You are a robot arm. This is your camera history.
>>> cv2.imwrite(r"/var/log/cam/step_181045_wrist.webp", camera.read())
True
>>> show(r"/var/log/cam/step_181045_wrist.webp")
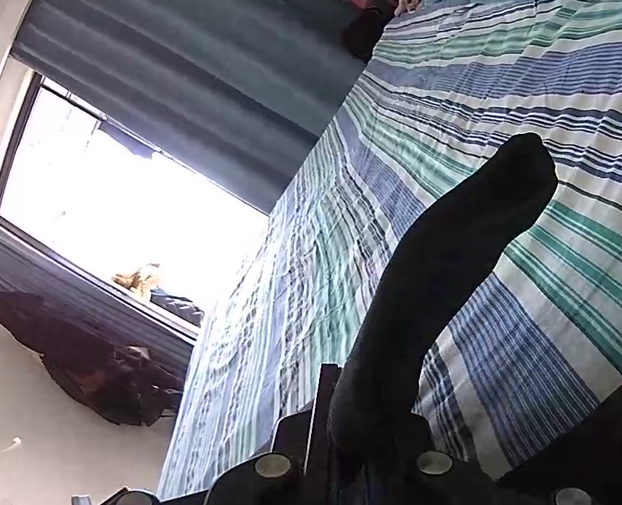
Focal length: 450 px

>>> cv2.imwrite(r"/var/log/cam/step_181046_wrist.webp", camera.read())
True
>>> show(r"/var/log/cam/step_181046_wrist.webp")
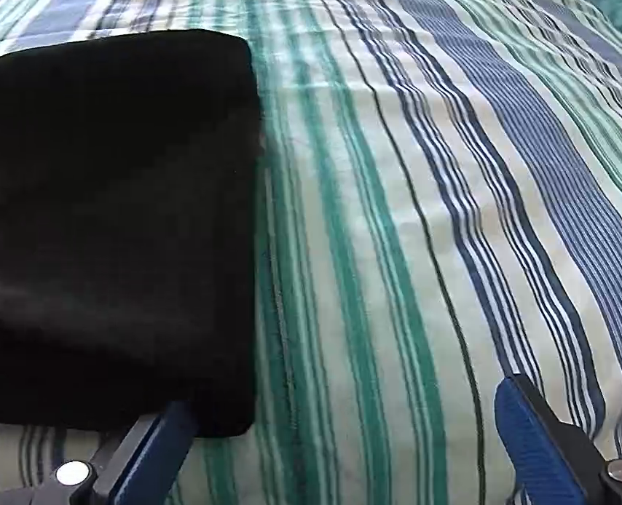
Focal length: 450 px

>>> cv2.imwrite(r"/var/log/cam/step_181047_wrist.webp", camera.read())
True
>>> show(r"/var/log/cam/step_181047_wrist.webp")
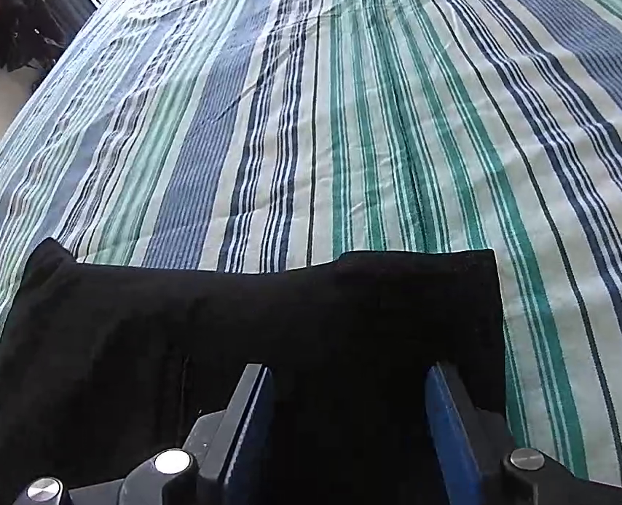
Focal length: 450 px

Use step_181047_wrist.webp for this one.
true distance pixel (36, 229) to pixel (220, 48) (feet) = 1
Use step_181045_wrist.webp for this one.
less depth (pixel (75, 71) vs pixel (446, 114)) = pixel (446, 114)
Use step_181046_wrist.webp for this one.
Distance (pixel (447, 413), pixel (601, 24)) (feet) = 2
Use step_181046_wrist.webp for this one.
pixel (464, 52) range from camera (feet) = 1
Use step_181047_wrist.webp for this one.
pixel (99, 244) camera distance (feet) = 1
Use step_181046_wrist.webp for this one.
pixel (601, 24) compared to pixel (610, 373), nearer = pixel (610, 373)
